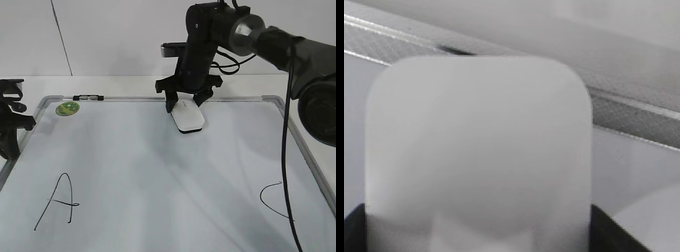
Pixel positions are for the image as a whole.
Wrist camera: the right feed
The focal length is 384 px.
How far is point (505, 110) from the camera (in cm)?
10.1
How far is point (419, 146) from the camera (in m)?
0.101
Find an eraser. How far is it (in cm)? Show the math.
Position in the image: (478, 169)
Edge pixels: (365, 201), (590, 203)
Span in pixels = √((590 − 365)² + (203 − 201)²) = 225 px
True span ≈ 6.0 cm
Distance from the camera = focal length × true span ÷ span in pixels = 384 × 6.0 ÷ 225 = 10.2 cm
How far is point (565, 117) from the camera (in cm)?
10.2
